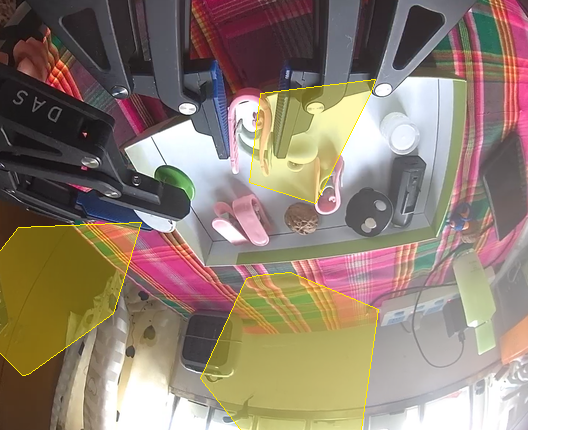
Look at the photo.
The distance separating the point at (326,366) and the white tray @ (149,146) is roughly five hundred sixty-eight millimetres.
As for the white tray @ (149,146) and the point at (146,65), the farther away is the white tray @ (149,146).
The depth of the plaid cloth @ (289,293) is three hundred twenty-three millimetres.
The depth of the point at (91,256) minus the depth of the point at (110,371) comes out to four hundred forty-two millimetres.
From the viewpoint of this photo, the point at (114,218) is one hundred twenty-two millimetres away.
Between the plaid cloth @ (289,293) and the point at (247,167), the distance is two hundred sixteen millimetres.
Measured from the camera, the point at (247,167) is one hundred eighty-three millimetres away.
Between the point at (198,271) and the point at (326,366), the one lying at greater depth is the point at (326,366).
